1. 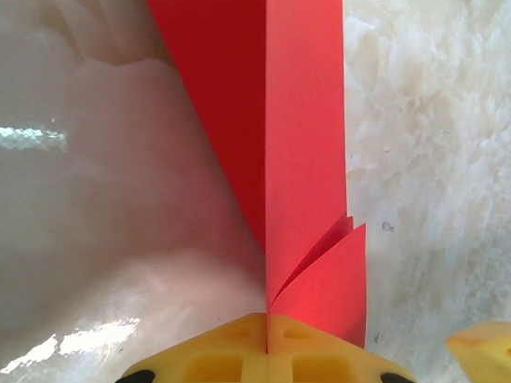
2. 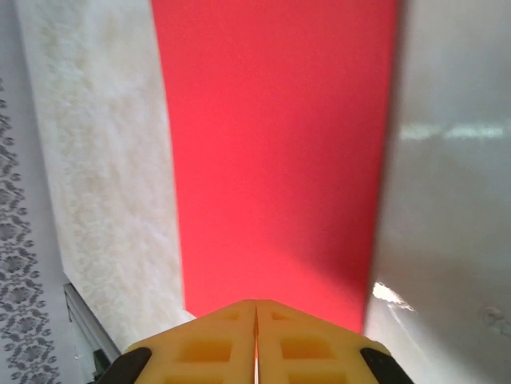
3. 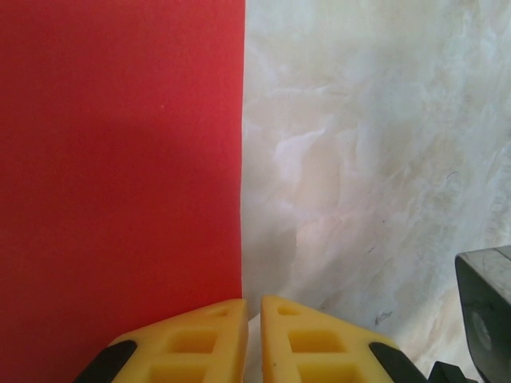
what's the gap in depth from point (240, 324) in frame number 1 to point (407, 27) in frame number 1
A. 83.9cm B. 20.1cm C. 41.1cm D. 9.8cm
D

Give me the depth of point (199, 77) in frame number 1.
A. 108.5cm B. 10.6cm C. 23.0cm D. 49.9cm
B

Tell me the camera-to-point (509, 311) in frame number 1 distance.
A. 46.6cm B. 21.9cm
A

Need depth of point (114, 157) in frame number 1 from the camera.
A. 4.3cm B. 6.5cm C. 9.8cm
C

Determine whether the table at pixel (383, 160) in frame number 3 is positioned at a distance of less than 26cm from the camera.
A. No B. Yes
B

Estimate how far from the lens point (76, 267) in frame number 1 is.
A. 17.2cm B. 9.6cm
B

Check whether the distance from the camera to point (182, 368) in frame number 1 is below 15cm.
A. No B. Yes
B

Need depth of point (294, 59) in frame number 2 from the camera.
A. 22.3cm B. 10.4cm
B

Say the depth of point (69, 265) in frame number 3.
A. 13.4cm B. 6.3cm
B

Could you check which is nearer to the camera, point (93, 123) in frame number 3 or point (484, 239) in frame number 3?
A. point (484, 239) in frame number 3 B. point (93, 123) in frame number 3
B

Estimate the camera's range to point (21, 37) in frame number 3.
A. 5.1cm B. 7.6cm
A

